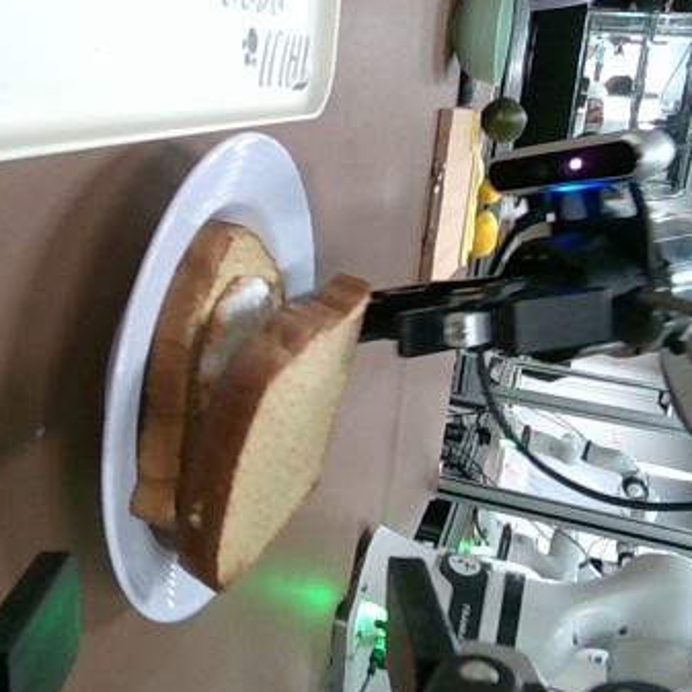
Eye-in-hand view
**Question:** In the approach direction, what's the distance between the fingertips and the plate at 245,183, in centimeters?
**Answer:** 19.7 cm

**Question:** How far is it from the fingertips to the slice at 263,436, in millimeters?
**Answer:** 129 mm

